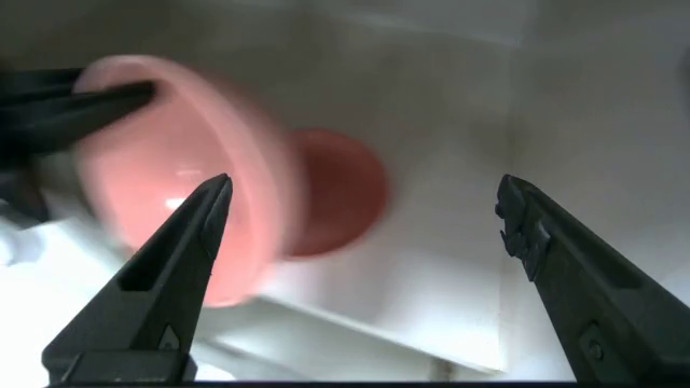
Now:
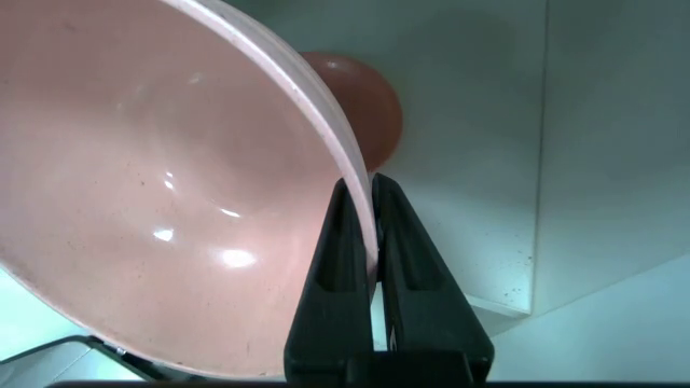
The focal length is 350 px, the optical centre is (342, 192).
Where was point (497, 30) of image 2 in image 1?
[469, 113]
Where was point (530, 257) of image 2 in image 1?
[499, 313]
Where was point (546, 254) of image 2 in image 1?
[511, 312]
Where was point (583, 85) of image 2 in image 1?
[539, 165]
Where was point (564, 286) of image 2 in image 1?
[525, 340]
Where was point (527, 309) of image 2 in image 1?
[495, 361]
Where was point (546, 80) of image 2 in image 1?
[510, 157]
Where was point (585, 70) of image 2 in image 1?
[540, 153]
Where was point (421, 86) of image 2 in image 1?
[404, 160]
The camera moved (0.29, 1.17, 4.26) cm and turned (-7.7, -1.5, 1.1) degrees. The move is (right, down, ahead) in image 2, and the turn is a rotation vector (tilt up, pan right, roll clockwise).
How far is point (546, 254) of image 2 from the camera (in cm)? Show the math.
In image 1: (511, 312)
Lens distortion: small
Corrected for the turn = (511, 312) rotated by (7.7, 1.5, -1.1) degrees = (518, 259)
Shift in x = 518 - 546 = -28 px
Pixels from centre = 518 - 342 = 176 px
Depth = (focal length * move right - pixels from centre * move ahead) / shift = (350 * 0.29 - 176 * 4.26) / (-28) = (101.5 - 749.76) / (-28) = -648.26 / (-28) = 23.2 cm
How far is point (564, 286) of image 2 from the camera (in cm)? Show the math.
In image 1: (525, 340)
Lens distortion: small
Corrected for the turn = (525, 340) rotated by (7.7, 1.5, -1.1) degrees = (530, 285)
Shift in x = 530 - 564 = -34 px
Pixels from centre = 530 - 342 = 188 px
Depth = (focal length * move right - pixels from centre * move ahead) / shift = (350 * 0.29 - 188 * 4.26) / (-34) = (101.5 - 800.88) / (-34) = -699.38 / (-34) = 20.6 cm
